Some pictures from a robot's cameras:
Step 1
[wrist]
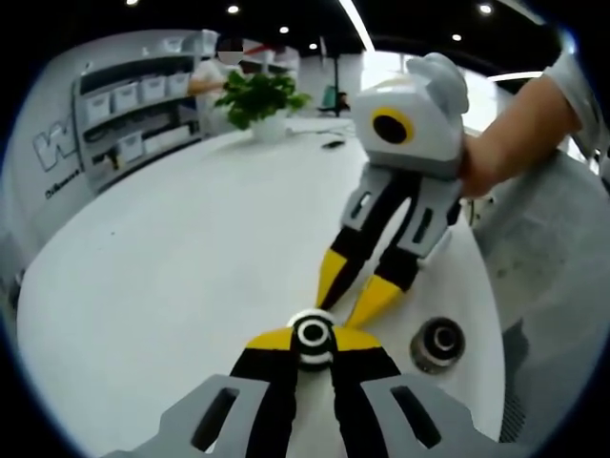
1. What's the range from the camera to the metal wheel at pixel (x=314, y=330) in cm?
12.2
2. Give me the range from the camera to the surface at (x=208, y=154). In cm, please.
66.1
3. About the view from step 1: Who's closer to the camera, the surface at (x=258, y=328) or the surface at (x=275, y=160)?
surface at (x=258, y=328)
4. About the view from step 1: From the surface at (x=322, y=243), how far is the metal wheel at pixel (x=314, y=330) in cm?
11.1
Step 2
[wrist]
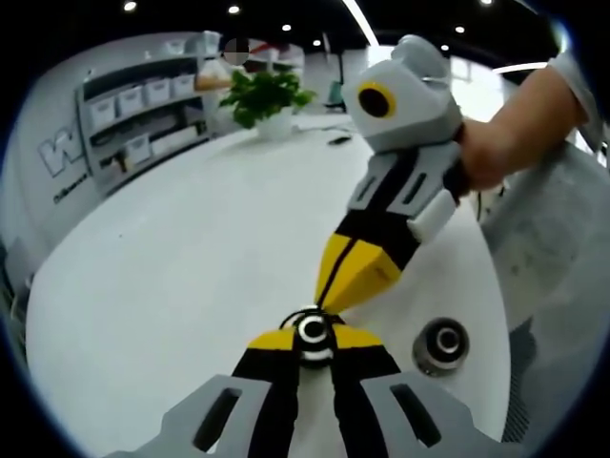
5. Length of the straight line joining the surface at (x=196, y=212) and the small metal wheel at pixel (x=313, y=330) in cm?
28.1
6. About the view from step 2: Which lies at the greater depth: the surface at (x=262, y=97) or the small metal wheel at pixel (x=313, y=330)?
surface at (x=262, y=97)
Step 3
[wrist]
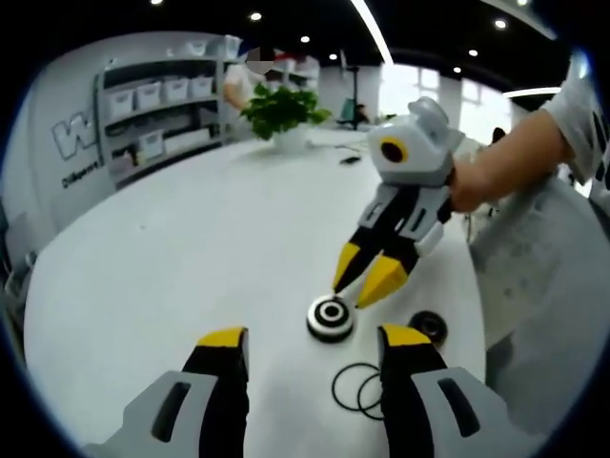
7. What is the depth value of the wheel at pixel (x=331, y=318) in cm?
15.7
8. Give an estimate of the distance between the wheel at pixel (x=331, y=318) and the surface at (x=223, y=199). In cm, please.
35.7
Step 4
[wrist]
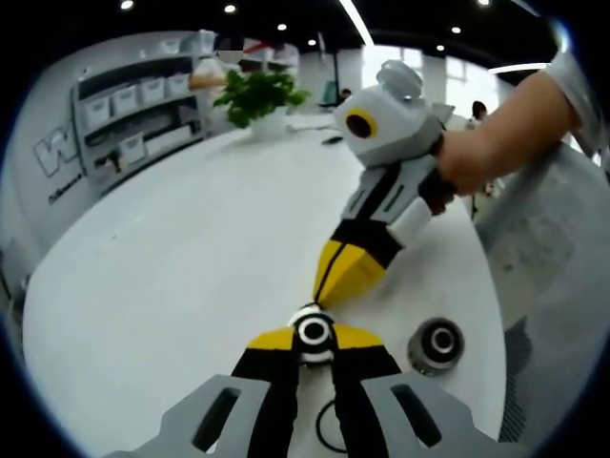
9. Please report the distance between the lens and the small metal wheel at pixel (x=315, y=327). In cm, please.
12.1
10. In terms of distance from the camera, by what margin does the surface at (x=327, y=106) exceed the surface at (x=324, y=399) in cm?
162.3
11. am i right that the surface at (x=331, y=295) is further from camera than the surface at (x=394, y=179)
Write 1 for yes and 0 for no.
0
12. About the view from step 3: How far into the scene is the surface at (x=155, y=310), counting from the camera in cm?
17.0
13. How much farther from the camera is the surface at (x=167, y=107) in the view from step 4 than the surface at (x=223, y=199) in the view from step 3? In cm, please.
125.6
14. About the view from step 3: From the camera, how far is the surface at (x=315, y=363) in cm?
14.1
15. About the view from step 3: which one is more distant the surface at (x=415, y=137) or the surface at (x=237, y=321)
surface at (x=237, y=321)
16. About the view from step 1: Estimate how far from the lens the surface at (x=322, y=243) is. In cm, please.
22.0
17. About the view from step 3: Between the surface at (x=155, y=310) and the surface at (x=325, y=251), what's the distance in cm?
22.7
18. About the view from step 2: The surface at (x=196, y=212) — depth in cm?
30.1
